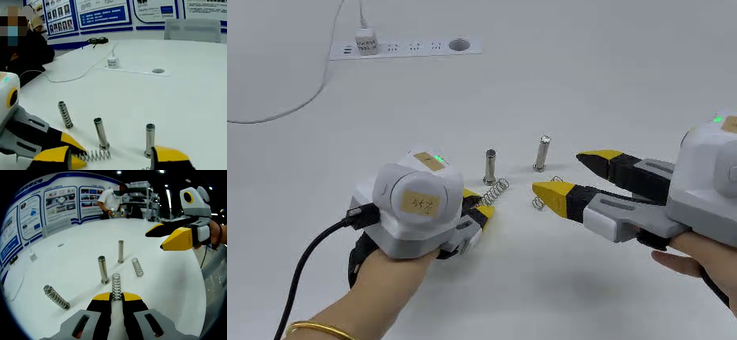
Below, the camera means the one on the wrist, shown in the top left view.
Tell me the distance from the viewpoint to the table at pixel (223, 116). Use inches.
9.1 in

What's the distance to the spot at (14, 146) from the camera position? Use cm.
14.2 cm

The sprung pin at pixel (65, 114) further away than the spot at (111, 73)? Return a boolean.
false

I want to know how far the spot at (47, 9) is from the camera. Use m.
3.116 m

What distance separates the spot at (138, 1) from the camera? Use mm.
1986 mm

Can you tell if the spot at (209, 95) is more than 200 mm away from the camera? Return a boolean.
true

